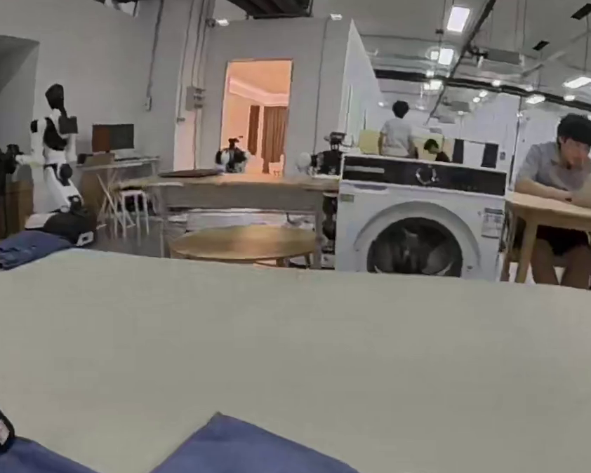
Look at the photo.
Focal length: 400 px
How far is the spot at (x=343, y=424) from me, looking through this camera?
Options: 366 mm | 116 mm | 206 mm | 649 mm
366 mm
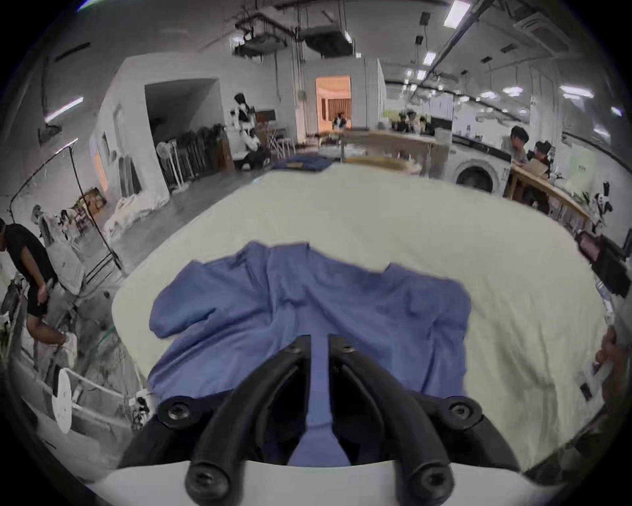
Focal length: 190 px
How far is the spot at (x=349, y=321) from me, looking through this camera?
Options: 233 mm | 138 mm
233 mm
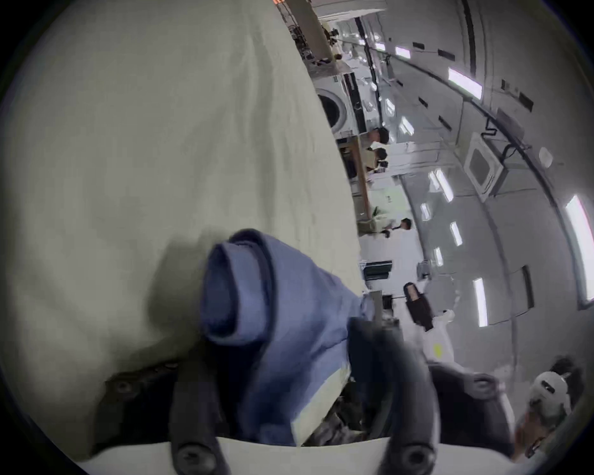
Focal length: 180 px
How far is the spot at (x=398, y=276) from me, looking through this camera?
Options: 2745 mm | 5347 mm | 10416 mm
5347 mm
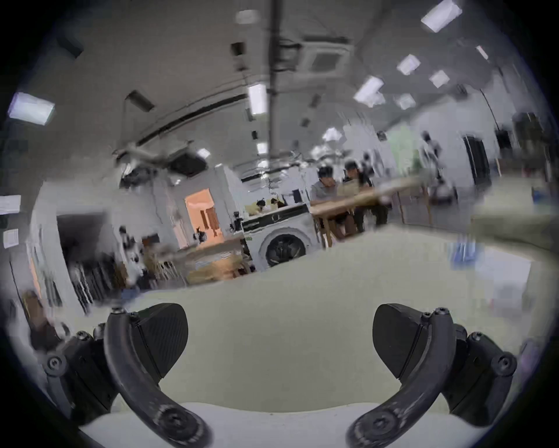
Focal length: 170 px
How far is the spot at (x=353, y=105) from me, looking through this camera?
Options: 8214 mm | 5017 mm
5017 mm
